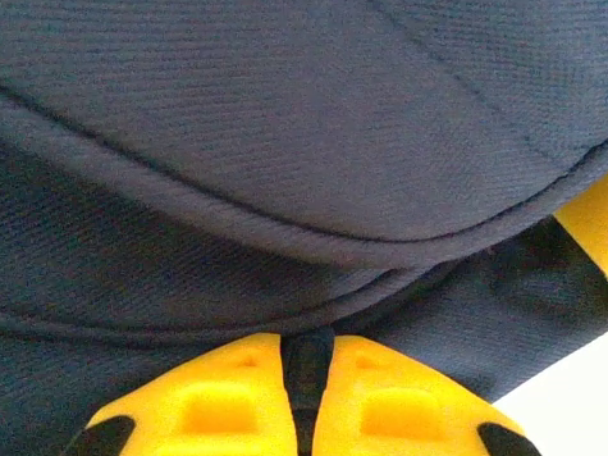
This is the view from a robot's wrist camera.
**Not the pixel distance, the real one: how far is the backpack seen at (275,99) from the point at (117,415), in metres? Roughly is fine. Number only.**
0.04

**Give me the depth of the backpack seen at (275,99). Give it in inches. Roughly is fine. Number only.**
2

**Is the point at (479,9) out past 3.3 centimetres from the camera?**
Yes.

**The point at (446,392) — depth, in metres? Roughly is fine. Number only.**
0.07

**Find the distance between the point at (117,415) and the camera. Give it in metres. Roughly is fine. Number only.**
0.06

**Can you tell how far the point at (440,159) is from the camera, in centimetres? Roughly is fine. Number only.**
7

